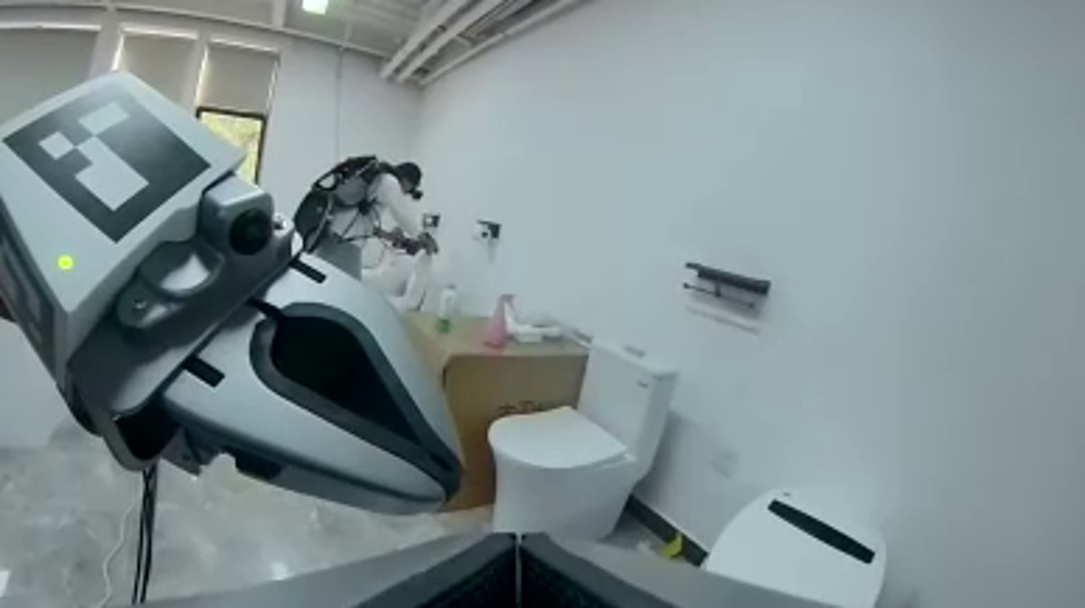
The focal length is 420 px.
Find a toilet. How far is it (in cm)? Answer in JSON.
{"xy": [567, 466], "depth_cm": 130.0}
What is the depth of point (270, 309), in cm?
15.3
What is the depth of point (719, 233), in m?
1.48
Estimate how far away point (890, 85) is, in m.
0.94
